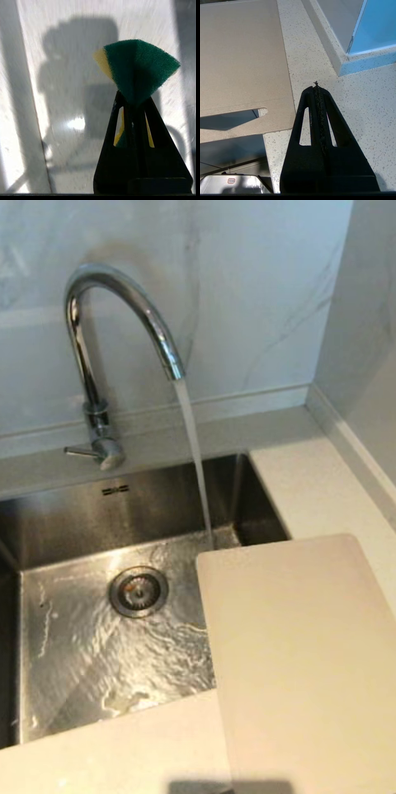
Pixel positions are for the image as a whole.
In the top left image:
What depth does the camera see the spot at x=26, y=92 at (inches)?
7.0 inches.
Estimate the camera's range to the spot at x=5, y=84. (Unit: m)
0.150 meters.
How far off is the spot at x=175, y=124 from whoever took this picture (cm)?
17.8 centimeters.
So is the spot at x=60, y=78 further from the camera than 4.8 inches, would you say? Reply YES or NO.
YES.
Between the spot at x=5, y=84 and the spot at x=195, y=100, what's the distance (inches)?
14.6 inches.
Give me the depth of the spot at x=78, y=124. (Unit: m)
0.189 meters.
